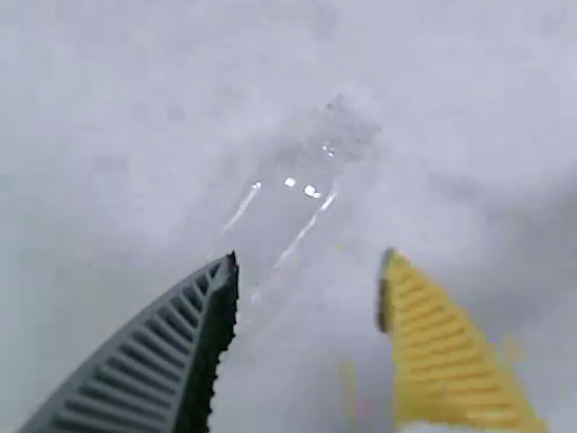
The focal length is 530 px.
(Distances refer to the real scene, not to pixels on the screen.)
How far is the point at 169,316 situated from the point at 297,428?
0.177 m

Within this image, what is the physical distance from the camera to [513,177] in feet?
0.630

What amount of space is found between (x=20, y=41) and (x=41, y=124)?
32mm

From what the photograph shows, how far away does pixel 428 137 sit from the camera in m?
0.190

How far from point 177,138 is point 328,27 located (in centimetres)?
7.1

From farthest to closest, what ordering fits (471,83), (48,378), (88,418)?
(48,378) → (471,83) → (88,418)

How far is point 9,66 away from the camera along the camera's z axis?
0.658 feet

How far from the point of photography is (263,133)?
198 millimetres

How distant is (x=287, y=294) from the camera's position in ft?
0.750

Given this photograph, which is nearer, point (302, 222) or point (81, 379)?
point (81, 379)

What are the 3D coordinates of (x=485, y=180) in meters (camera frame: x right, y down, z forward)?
(0.072, -0.013, 0.194)

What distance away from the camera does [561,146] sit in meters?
0.185

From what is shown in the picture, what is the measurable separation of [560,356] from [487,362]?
0.153 meters

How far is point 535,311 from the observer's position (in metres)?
0.214

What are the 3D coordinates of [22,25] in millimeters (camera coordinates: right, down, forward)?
(-98, -71, 193)

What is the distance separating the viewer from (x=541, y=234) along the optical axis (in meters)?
0.200
